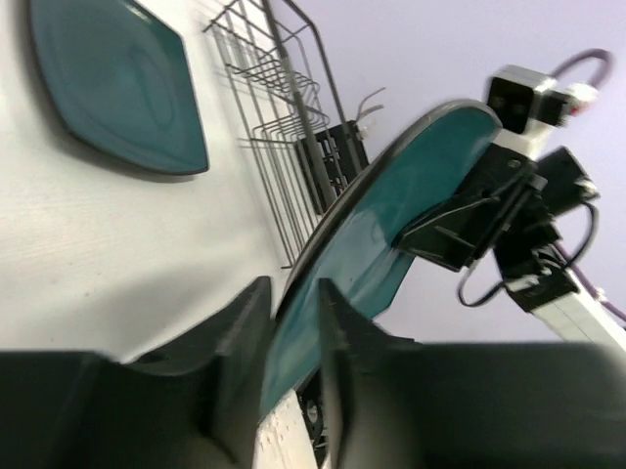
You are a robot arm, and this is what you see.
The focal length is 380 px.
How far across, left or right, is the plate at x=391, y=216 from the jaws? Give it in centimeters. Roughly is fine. Maybe 5 centimeters to the right.
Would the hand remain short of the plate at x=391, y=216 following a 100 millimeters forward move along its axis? No.
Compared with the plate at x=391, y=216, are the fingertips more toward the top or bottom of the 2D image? The fingertips are closer to the bottom edge than the plate at x=391, y=216.
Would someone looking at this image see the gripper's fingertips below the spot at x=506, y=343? No.
